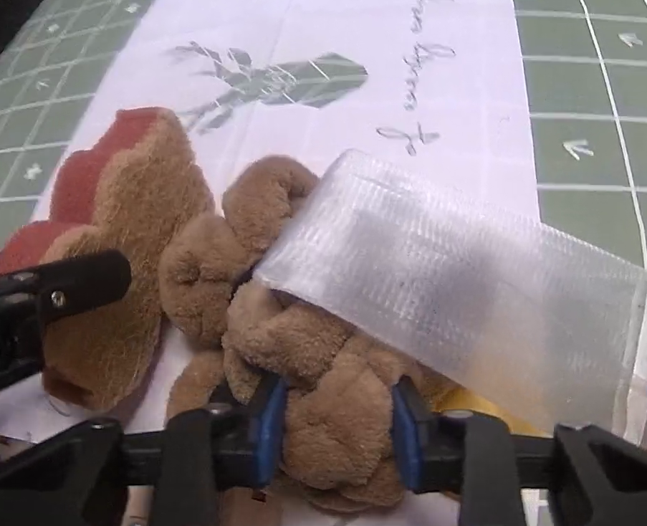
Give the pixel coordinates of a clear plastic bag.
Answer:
[463, 280]

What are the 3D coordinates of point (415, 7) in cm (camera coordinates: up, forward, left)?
(17.0, 32.5, -6.0)

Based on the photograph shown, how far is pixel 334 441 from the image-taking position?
0.139 meters

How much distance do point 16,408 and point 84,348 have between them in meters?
0.110

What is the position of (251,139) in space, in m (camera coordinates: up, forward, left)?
(0.069, 0.294, 0.041)

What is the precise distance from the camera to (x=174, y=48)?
366 mm

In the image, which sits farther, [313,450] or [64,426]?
[64,426]

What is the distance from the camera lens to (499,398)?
0.156m

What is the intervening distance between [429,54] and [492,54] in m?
0.038

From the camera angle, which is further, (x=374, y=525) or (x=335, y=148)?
(x=335, y=148)

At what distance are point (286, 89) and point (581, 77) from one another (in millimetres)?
172

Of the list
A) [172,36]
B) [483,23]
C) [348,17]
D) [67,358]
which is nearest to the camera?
[67,358]

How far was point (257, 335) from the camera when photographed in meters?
0.138

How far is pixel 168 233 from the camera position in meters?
0.212

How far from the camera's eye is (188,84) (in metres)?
0.336

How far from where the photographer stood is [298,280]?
0.491 ft

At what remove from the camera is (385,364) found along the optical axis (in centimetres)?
14.8

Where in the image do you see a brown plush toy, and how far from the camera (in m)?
(291, 337), 0.139 m

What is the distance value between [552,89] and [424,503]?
0.219 metres
